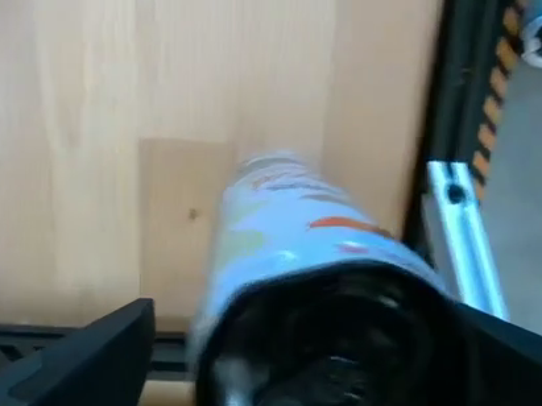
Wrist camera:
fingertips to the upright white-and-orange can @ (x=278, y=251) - 3.2 centimetres
